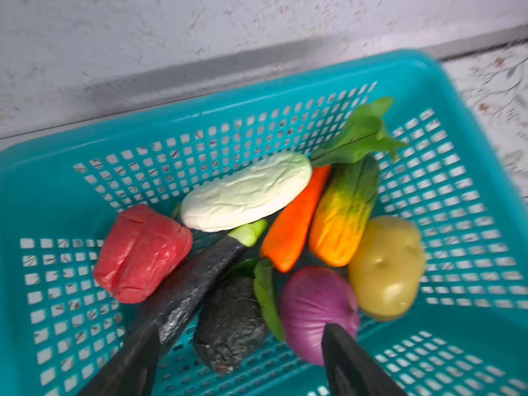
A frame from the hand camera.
> Suppose the fingertips of the gripper sit at the origin. Along the camera axes, x forward, y left, z up, where is the onion, in millimetres?
(93, -62, -25)
> In millimetres, what is the displacement from the camera's optical center to the yellow potato? Use the axes x forward, y left, z up.
(209, -132, -50)
> Tell me where the carrot is, measured from the fingertips: x, y, z in millimetres, camera axes x forward, y left, z up.
(123, -39, 13)
> What translation, in millimetres, carries the fingertip point onto the red pepper? Express it along the camera axes: x forward, y left, z up.
(97, 75, 20)
